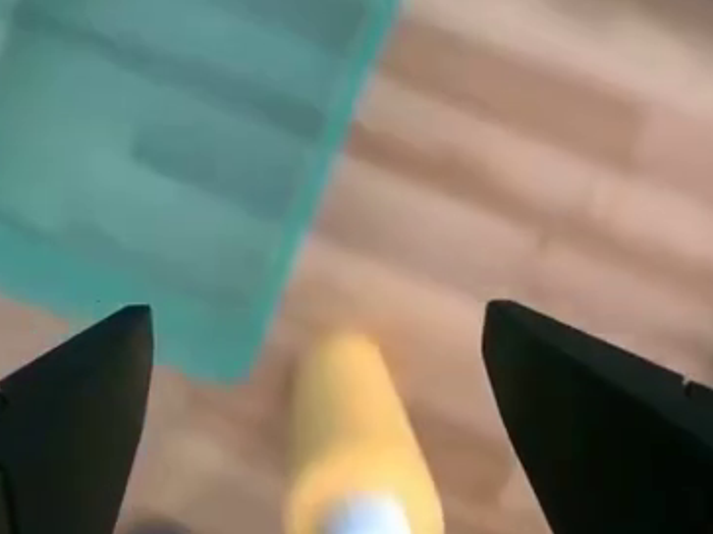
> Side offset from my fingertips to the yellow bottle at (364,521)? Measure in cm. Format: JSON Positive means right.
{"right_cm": 1.6}
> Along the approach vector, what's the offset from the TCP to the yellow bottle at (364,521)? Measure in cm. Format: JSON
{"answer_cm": 3.8}
